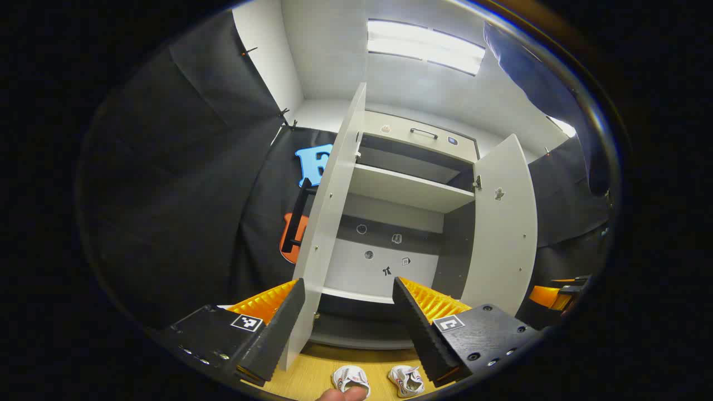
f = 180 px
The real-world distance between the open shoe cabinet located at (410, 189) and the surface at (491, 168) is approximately 34.9 cm.
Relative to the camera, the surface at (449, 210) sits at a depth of 76.6 cm.
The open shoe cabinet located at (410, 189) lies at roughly 66.1 cm from the camera.
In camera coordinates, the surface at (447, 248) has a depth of 70.9 cm.
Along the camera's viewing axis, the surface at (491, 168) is 52.6 cm out.
